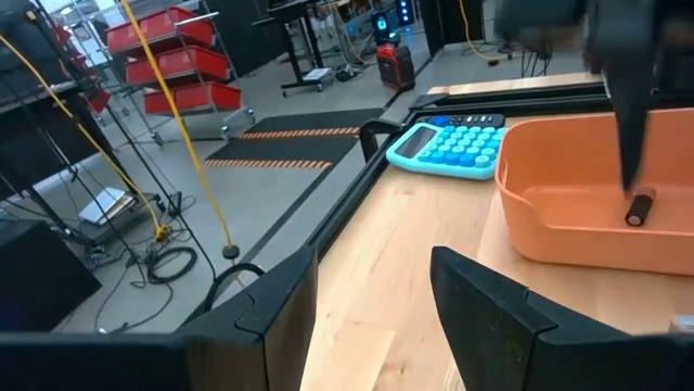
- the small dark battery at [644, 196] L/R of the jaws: Right.
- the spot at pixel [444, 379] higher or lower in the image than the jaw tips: Lower.
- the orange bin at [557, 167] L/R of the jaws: Right.
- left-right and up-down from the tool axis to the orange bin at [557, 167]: Right: 210 mm, then down: 40 mm.
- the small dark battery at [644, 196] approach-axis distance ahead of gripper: 219 mm.
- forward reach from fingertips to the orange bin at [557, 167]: 264 mm.
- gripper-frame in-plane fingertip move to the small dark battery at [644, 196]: Right: 272 mm, then down: 56 mm.
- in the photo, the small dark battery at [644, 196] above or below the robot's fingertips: Above.
